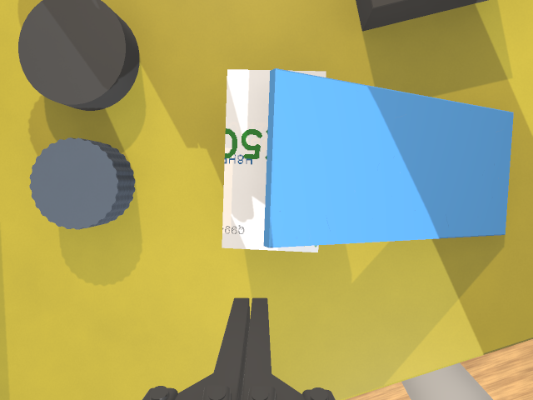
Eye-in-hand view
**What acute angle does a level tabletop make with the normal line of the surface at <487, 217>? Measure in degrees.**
59 deg

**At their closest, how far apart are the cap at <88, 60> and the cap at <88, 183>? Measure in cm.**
1.6 cm

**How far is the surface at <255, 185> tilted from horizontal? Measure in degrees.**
0 deg

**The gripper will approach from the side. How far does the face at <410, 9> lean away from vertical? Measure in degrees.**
0 deg

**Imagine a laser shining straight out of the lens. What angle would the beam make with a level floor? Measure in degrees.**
85 deg

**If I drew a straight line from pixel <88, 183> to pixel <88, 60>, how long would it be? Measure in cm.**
5.9 cm

